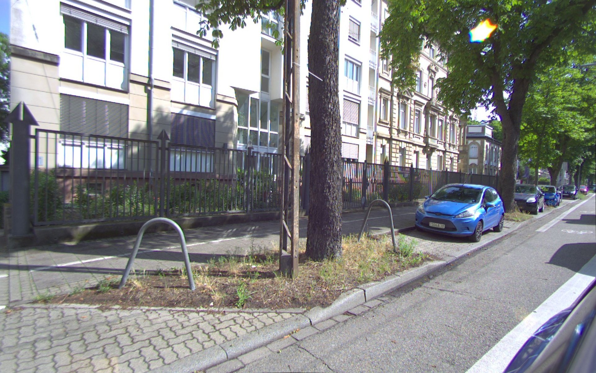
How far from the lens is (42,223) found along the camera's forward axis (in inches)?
223

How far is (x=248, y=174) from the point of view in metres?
8.93

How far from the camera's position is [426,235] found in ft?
28.1

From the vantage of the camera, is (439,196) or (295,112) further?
(439,196)

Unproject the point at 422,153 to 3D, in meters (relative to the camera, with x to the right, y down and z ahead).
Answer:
(12.71, -2.78, 30.55)

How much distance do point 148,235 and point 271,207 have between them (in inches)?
150

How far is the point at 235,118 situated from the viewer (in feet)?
51.3

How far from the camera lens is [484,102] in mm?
12759

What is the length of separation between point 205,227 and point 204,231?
45cm

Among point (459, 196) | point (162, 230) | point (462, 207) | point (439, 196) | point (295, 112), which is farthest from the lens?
point (459, 196)

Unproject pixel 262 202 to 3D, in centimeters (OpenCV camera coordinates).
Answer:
(-123, 74, 1198)

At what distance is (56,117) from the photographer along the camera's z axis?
1039 centimetres

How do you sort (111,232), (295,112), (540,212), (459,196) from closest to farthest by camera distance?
(295,112) < (111,232) < (459,196) < (540,212)

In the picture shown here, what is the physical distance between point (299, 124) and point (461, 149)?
39.3 meters

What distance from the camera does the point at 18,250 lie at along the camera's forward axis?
5221 mm

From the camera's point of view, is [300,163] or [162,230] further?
[162,230]

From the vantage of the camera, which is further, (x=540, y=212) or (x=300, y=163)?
(x=540, y=212)

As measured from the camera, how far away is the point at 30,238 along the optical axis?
545 cm

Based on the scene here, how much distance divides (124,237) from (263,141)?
567 inches

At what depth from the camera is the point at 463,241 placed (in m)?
8.08

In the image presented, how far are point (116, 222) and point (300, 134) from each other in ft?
15.3

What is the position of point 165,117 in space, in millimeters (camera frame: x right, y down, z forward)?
(-5405, -2645, 12932)

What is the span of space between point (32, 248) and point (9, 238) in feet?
1.28
